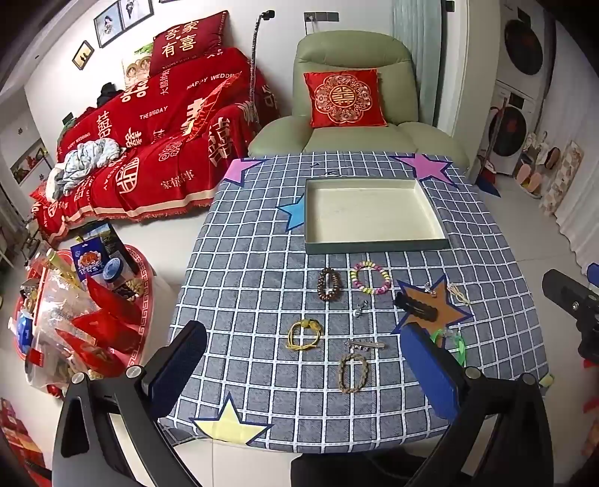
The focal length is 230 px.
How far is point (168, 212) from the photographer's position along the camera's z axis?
1.317 m

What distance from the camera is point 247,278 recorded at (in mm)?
425

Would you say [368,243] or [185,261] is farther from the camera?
[185,261]

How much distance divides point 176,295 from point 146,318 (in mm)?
296

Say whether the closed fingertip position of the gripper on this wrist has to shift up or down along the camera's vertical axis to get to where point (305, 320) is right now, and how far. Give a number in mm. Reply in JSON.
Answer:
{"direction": "down", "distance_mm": 68}

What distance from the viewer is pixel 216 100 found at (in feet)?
3.016

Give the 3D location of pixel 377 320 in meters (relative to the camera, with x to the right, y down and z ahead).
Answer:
(0.123, 0.105, 0.353)

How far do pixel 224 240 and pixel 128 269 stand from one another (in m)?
0.475

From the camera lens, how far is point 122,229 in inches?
57.04

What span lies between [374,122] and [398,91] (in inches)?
12.85

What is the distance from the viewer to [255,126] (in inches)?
41.09

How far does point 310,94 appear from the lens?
1063mm

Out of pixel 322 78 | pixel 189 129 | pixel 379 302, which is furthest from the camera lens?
pixel 189 129

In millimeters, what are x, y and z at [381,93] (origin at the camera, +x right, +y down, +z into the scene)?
(454, -935, 1025)

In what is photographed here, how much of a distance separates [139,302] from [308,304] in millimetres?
628

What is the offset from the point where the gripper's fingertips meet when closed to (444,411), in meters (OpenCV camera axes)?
(0.053, 0.023, -0.071)

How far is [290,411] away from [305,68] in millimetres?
1566

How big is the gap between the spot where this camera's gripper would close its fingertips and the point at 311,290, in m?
0.270

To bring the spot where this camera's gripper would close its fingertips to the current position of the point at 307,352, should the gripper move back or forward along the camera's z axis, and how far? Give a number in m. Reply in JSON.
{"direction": "forward", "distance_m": 0.204}

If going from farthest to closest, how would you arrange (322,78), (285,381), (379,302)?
(322,78) → (379,302) → (285,381)

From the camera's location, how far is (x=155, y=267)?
119.0 centimetres

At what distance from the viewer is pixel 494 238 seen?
427 mm

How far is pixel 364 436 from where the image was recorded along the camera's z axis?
24.5 cm

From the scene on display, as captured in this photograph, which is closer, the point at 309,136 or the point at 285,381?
the point at 285,381

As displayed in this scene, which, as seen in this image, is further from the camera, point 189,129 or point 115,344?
point 189,129

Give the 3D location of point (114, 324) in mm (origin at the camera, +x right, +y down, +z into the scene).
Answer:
(-526, 191, 468)

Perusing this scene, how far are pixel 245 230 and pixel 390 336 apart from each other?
367mm
